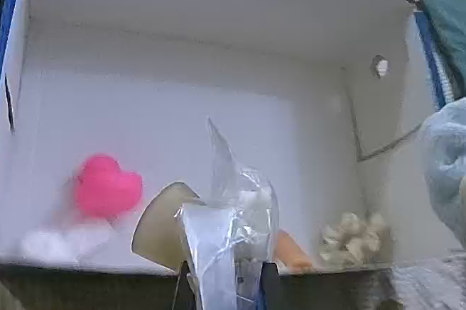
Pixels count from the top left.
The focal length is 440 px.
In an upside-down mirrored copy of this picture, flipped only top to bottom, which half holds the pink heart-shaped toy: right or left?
left

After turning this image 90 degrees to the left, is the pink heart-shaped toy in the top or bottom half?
bottom

